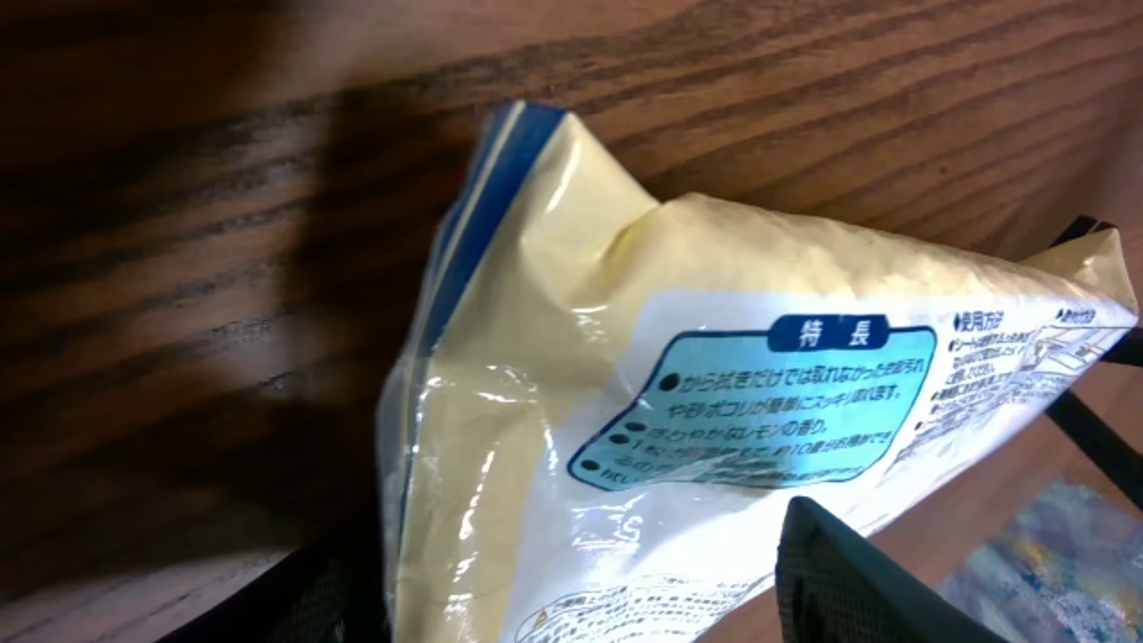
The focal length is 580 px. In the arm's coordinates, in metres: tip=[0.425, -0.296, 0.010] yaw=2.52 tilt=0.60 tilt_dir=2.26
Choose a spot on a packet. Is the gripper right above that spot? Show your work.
Packet: pixel (692, 358)
Spot straight below the gripper: (515, 459)
Error right in the picture ≈ 0.012 m
Error up in the picture ≈ 0.036 m
Picture right, in the arm's axes = (cos(yaw), sin(yaw)) = (cos(2.52), sin(2.52)) = (-0.813, 0.582)
Picture up, in the arm's axes = (-sin(yaw), cos(yaw)) = (-0.582, -0.813)
Move = error right * picture right + error up * picture up = 0.012 * (-0.813, 0.582) + 0.036 * (-0.582, -0.813) = (-0.031, -0.022) m
Goal = tip + move = (0.425, -0.296) + (-0.031, -0.022) = (0.394, -0.318) m
Distance to move = sqrt((-0.031)^2 + (-0.022)^2) = 0.038 m
Lined up (within 0.02 m)? 0.038 >= 0.02, so no
